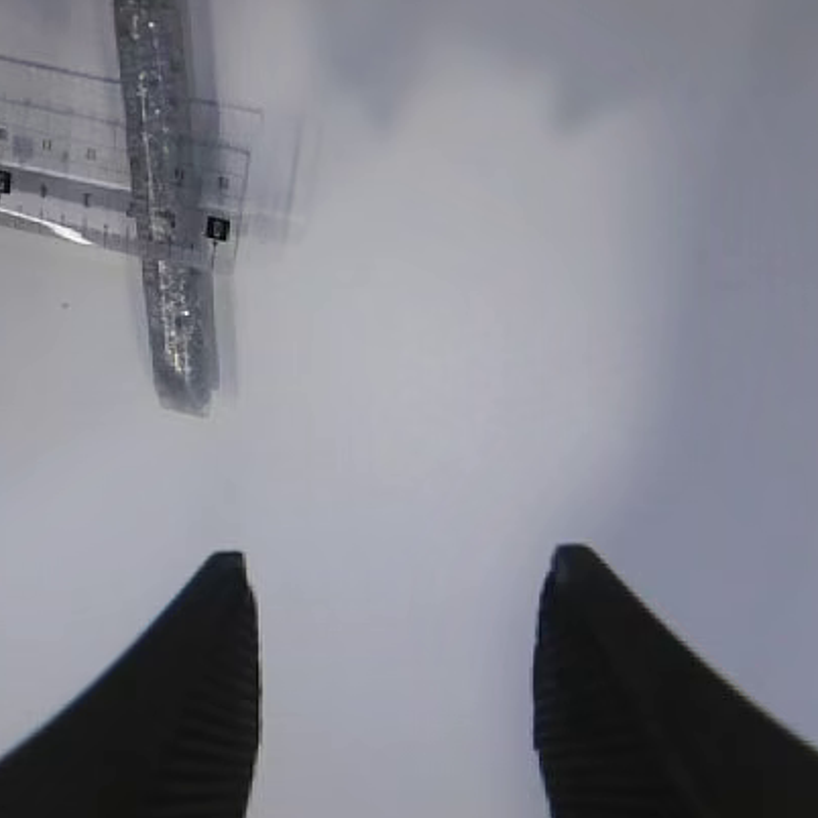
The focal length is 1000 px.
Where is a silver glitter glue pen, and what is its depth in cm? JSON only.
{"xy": [149, 45], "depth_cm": 21.7}
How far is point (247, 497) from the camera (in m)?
0.266
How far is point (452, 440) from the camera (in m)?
0.255
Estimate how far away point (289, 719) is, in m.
0.289
